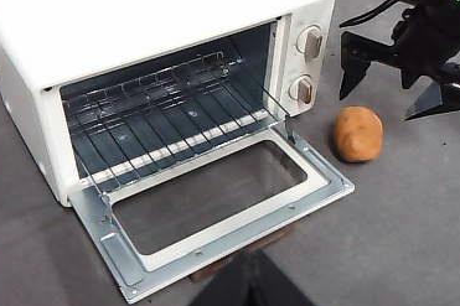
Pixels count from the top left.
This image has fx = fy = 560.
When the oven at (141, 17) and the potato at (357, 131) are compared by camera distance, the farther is the potato.
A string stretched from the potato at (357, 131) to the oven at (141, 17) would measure 30.5 cm.
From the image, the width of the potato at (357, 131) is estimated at 6.9 cm.
